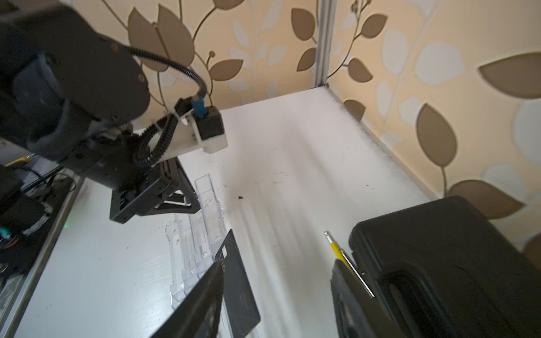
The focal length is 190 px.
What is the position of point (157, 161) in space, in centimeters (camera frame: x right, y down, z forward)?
(-11.9, -0.4, 19.2)

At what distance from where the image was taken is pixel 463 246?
9.64 inches

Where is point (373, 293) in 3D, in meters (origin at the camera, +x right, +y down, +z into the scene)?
(0.132, 0.161, 0.255)

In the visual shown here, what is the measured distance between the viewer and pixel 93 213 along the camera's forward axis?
394 millimetres

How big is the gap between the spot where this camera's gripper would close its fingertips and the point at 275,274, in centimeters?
23.3

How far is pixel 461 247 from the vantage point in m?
0.244

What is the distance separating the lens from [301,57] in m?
0.666

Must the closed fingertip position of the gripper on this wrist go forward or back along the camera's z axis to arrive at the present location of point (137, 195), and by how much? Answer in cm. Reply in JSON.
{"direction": "forward", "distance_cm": 11.4}

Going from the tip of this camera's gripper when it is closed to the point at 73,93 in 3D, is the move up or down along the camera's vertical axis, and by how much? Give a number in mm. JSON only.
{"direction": "up", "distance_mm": 97}

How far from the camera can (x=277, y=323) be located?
0.859 feet

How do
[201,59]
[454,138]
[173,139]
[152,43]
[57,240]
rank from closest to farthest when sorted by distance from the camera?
[173,139] → [454,138] → [57,240] → [152,43] → [201,59]

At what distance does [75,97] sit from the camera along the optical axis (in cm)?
13.2

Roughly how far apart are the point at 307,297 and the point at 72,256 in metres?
0.419

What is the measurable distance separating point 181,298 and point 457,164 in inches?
19.85

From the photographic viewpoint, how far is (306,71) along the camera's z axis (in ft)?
2.322

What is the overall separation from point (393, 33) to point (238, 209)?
47.2 cm

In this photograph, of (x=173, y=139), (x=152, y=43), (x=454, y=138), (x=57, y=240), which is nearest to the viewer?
(x=173, y=139)

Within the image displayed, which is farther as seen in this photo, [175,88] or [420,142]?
[175,88]

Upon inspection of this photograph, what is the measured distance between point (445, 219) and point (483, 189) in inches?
4.14

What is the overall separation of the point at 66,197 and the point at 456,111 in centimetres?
79.9

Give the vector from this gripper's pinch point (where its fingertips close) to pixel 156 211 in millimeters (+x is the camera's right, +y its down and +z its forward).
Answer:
(-144, 1, 135)

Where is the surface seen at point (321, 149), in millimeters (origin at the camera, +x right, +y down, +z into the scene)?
(113, -36, 465)

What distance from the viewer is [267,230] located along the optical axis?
0.345 m

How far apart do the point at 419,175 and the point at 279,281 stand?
0.354 metres

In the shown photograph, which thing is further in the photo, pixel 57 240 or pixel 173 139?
pixel 57 240

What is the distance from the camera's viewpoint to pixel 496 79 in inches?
10.44
